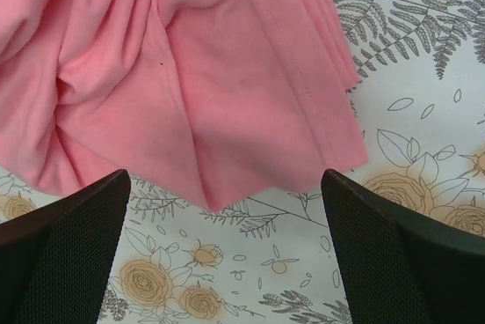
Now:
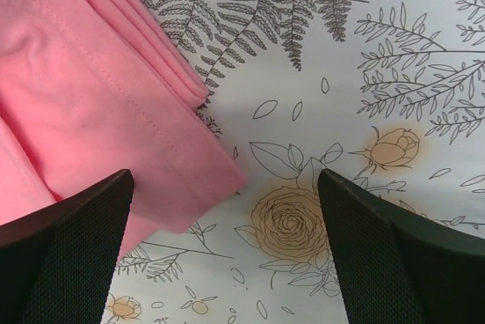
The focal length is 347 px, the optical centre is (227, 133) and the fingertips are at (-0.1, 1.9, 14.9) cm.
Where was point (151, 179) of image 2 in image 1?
[289, 140]
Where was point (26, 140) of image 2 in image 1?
[184, 84]
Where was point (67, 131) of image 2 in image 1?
[223, 84]
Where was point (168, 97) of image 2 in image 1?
[331, 75]
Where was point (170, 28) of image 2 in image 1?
[343, 21]
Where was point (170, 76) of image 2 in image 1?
[337, 59]
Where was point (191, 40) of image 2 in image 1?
[357, 34]
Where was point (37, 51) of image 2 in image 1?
[225, 12]
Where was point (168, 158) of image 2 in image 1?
[311, 126]
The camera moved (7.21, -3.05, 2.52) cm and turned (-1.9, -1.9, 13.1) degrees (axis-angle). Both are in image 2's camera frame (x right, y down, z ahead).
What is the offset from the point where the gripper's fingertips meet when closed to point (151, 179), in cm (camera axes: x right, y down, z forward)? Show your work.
Match in image 1: (289, 140)
Lens distortion: small
Without the rotation = (289, 140) rotated by (1.9, 1.9, -13.1) degrees = (300, 113)
Shift in x = 300 - 151 = 149 px
Pixels from centre = 300 - 227 = 73 px
Depth = (focal length × move right - pixels from centre × move ahead) / shift = (347 × 7.21 - 73 × 2.52) / 149 = (2501.87 - 183.96) / 149 = 2317.91 / 149 = 15.6 cm
Right of the camera = (x - centre x) × depth / focal length = (151 - 227) × 15.6 / 347 = -3.4 cm
Down from the camera = (y - centre y) × depth / focal length = (179 - 133) × 15.6 / 347 = 2.1 cm
From the fingertips = (right, down, depth) - fingertips = (-3.4, 2.1, 15.6) - (-0.1, 1.9, 14.9) = (-3.3, 0.2, 0.7) cm
Between the fingers? maybe
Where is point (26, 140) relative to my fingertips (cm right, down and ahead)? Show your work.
Match in image 1: (184, 84)
Lens distortion: small
Without the rotation = (184, 84) rotated by (1.9, 1.9, -13.1) degrees = (184, 82)
Shift in x = 184 - 26 = 158 px
Pixels from centre = 184 - 227 = -43 px
Depth = (focal length × move right - pixels from centre × move ahead) / shift = (347 × 7.21 - (-43) × 2.52) / 158 = (2501.87 - (-108.36)) / 158 = 2610.23 / 158 = 16.5 cm
Right of the camera = (x - centre x) × depth / focal length = (26 - 227) × 16.5 / 347 = -9.6 cm
Down from the camera = (y - centre y) × depth / focal length = (140 - 133) × 16.5 / 347 = 0.3 cm
From the fingertips = (right, down, depth) - fingertips = (-9.6, 0.3, 16.5) - (-0.1, 1.9, 14.9) = (-9.5, -1.6, 1.6) cm
Between the fingers? no
